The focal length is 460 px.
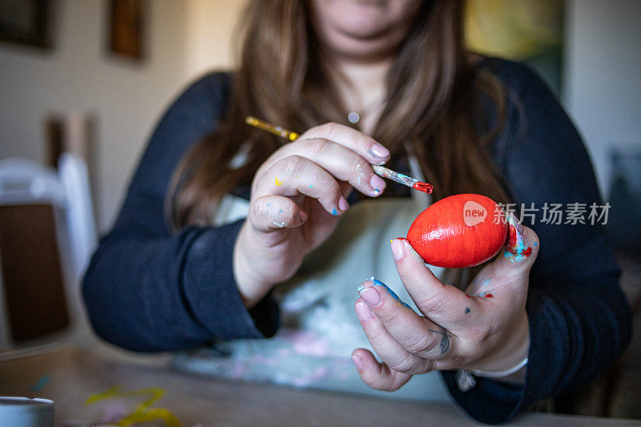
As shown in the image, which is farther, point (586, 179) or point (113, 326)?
point (113, 326)

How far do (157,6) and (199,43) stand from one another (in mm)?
258

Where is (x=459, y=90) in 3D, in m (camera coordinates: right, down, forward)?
(0.13, -0.12, 0.44)

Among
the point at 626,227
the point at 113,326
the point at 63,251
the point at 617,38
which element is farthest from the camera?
the point at 63,251

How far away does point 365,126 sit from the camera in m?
0.46

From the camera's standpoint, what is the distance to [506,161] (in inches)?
14.3

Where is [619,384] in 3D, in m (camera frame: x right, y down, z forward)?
(0.22, 0.12, 0.34)

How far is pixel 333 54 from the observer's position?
20.1 inches

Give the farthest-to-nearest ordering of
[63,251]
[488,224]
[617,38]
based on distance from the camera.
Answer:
[63,251]
[617,38]
[488,224]

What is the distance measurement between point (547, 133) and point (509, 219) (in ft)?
0.58

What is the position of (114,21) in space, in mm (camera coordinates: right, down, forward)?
(-761, -712, 1719)

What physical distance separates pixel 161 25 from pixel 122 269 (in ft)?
6.02

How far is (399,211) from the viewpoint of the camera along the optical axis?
0.38 meters

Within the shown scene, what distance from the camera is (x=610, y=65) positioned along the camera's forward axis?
16.2 inches

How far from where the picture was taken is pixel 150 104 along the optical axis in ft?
6.36

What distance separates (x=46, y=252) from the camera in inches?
35.8

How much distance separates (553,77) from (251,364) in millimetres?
1246

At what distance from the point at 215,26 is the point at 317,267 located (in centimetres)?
198

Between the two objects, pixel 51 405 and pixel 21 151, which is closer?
pixel 51 405

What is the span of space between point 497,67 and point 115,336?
0.49m

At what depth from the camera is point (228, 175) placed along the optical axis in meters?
0.46

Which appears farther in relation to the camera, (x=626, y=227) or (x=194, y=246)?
(x=194, y=246)

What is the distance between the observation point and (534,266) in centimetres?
29
